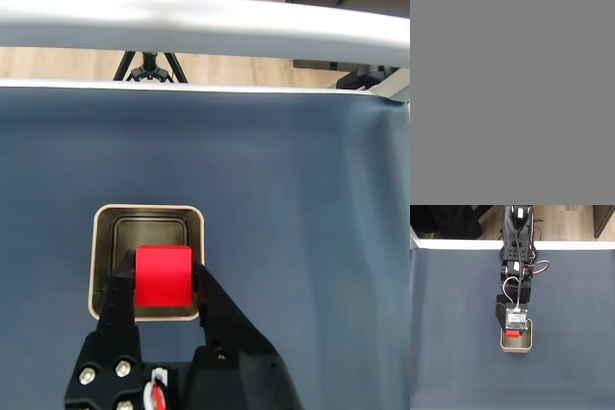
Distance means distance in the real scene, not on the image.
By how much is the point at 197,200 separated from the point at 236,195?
39 mm

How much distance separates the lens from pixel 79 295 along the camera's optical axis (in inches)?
7.35

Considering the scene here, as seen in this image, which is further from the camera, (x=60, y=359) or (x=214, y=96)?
(x=214, y=96)

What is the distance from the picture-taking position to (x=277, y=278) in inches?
9.18

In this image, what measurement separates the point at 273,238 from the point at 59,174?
21.2cm

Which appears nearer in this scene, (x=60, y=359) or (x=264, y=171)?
(x=60, y=359)

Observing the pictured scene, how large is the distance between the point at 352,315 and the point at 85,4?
33.3cm

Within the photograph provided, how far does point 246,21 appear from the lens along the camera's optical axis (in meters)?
0.170

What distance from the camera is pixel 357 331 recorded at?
24.1cm

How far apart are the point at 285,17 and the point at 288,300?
22.9 centimetres

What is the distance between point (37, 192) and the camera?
19.5 cm

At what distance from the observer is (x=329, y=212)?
25.8 cm

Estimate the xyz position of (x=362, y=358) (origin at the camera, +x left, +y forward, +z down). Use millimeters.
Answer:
(-142, 237, 140)

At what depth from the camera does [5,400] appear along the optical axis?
162 mm

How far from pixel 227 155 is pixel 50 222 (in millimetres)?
180

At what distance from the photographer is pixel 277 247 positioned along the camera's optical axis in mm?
239

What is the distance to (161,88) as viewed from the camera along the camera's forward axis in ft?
0.793

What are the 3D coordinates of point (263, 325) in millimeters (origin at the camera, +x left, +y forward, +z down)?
(-51, 224, 110)

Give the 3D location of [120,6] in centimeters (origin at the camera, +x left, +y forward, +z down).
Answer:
(5.5, 15.0, -13.1)

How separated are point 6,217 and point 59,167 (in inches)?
2.45
